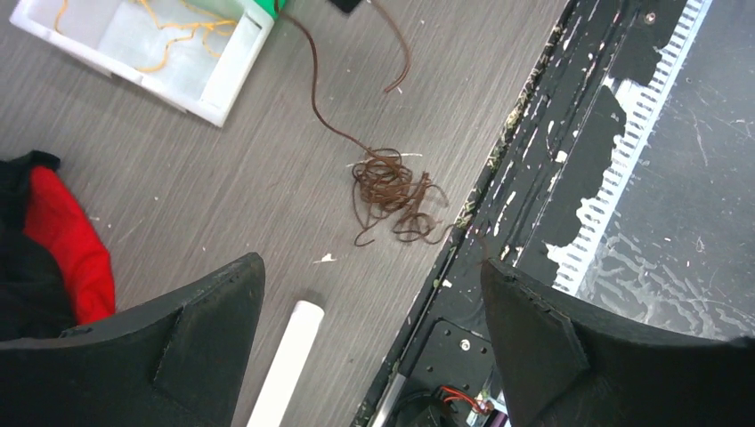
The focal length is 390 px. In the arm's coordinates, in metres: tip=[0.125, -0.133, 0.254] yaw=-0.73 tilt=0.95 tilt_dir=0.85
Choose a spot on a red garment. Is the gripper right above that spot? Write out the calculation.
Red garment: at (59, 227)
Spot straight below the gripper: (374, 251)
Offset right in the image ~ -0.317 m
Offset up in the image ~ 0.022 m
Image right, in the arm's axes = (cos(yaw), sin(yaw)) = (cos(-0.73), sin(-0.73)) = (0.745, -0.667)
Image up, in the arm's axes = (-sin(yaw), cos(yaw)) = (0.667, 0.745)
Move = offset right * image right + offset up * image up = -0.317 * (0.745, -0.667) + 0.022 * (0.667, 0.745) = (-0.221, 0.228) m
New position = tip + move = (0.125, -0.133) + (-0.221, 0.228) = (-0.096, 0.095) m
Distance to move = sqrt((-0.221)**2 + 0.228**2) = 0.318 m
Lined up (within 0.02 m)? 0.318 >= 0.02, so no
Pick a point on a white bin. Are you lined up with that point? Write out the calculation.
White bin: at (109, 36)
Spot straight below the gripper: (374, 251)
Offset right in the image ~ -0.282 m
Offset up in the image ~ 0.225 m
Image right, in the arm's axes = (cos(yaw), sin(yaw)) = (cos(-0.73), sin(-0.73)) = (0.745, -0.667)
Image up, in the arm's axes = (-sin(yaw), cos(yaw)) = (0.667, 0.745)
Move = offset right * image right + offset up * image up = -0.282 * (0.745, -0.667) + 0.225 * (0.667, 0.745) = (-0.060, 0.356) m
New position = tip + move = (0.125, -0.133) + (-0.060, 0.356) = (0.065, 0.223) m
Distance to move = sqrt((-0.060)**2 + 0.356**2) = 0.361 m
Lined up (within 0.02 m)? 0.361 >= 0.02, so no
